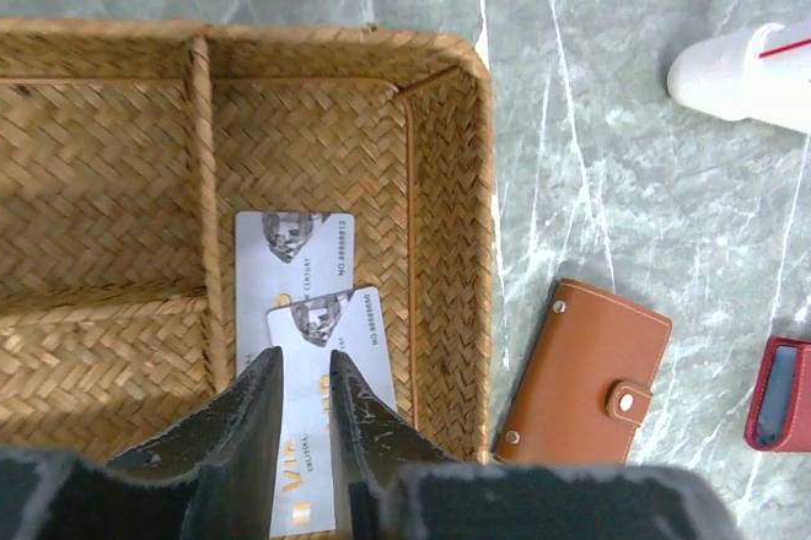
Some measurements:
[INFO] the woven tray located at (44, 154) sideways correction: left by 0.104 m
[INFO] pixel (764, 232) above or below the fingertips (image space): above
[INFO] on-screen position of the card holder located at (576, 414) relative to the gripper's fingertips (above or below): below
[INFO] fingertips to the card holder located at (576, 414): 0.195 m
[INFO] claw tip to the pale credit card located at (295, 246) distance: 0.095 m
